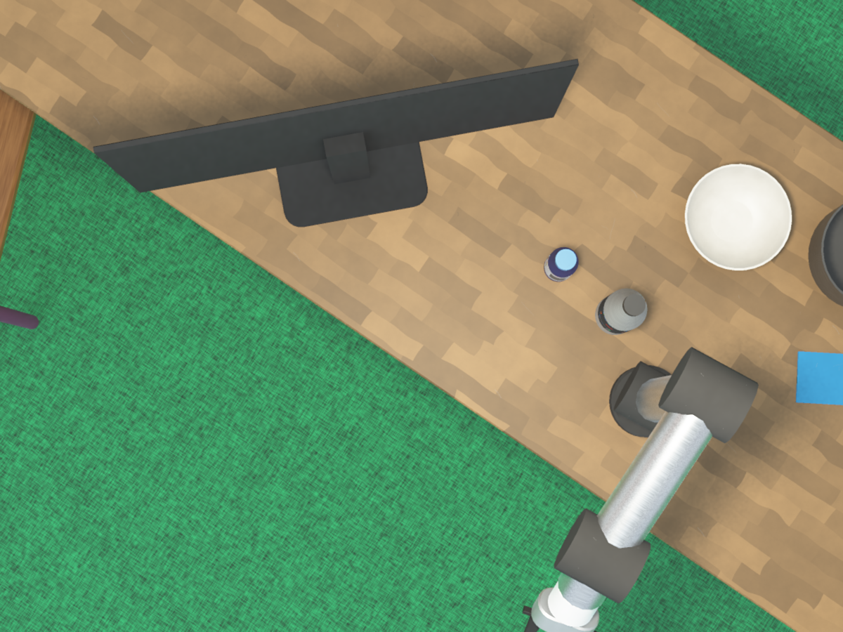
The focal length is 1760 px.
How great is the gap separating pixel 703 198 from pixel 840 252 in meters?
0.224

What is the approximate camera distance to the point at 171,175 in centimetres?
246.2

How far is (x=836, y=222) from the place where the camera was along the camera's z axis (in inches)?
104.70

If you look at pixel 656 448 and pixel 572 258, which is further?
pixel 572 258

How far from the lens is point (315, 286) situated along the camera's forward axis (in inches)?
104.36

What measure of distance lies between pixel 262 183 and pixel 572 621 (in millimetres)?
867

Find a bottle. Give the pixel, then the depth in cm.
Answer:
[560,264], 252.7 cm

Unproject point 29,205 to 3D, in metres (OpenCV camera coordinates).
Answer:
(-0.765, -0.216, 3.437)

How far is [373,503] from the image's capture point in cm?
340.7

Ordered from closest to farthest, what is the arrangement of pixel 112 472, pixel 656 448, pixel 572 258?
pixel 656 448 → pixel 572 258 → pixel 112 472

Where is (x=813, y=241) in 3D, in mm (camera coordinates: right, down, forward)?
(587, -111, 2635)

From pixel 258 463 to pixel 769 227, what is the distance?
1209mm

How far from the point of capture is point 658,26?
268.0cm

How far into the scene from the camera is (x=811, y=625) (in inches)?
103.40

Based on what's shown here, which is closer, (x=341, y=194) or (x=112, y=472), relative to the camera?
(x=341, y=194)

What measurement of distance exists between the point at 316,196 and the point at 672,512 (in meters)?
0.715

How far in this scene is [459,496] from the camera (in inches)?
134.23

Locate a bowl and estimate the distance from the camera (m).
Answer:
(738, 217), 2.659 m

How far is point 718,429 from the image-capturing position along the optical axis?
2.063 meters
